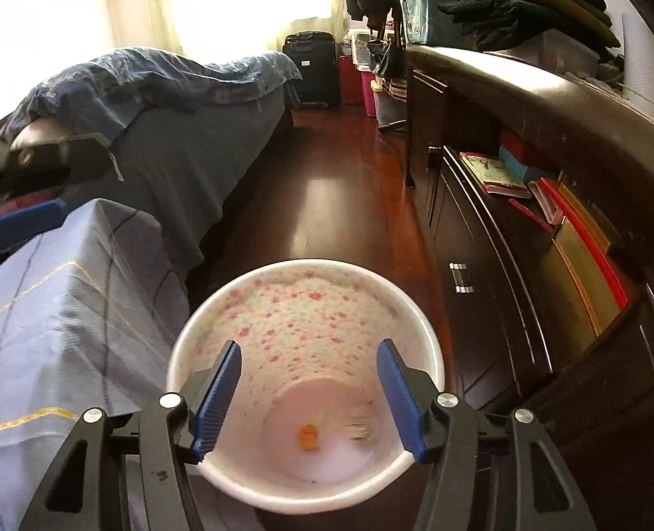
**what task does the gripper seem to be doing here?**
Likely picking from or dropping into the bin

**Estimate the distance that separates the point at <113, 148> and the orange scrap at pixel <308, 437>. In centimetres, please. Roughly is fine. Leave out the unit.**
59

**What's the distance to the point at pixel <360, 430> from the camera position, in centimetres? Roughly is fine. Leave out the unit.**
36

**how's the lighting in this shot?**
Bright window light blows out the top left, while the furniture on the right is fairly dark.

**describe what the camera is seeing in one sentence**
A two-jaw gripper with blue pads is open over a white bin with a pink pattern and a couple of small items inside, in a bedroom with a dark wood floor, a bed on the left and dark wooden furniture on the right.

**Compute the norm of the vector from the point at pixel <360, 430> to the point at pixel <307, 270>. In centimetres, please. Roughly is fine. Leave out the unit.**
26

